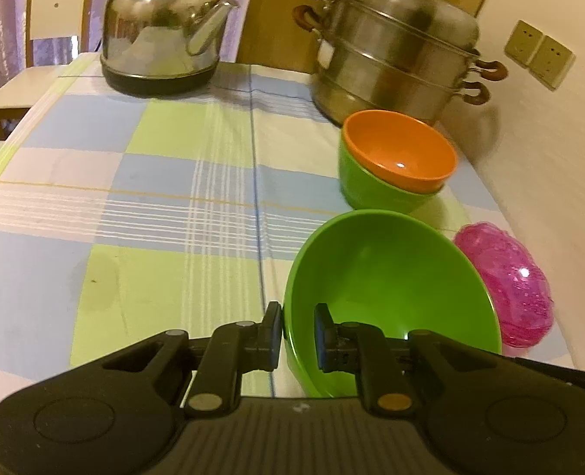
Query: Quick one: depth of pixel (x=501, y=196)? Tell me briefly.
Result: 21.0 in.
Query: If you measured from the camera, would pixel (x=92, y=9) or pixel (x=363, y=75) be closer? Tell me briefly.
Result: Pixel (x=363, y=75), it seems.
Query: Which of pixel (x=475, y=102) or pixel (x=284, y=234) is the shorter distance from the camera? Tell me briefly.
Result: Looks like pixel (x=284, y=234).
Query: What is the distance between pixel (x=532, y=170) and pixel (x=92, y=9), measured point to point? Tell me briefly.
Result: Around 66.4 in, point to point.
